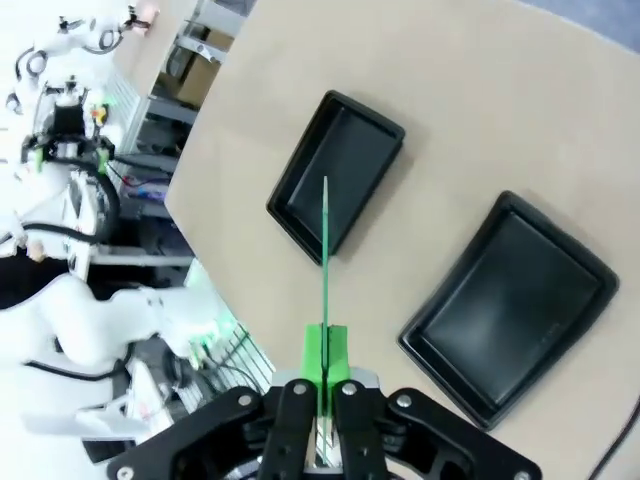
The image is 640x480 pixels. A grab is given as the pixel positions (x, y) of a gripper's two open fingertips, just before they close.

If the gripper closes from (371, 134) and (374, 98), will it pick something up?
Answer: No

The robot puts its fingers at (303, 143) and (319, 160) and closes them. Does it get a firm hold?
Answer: Yes

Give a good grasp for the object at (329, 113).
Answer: [[363, 126], [378, 104]]

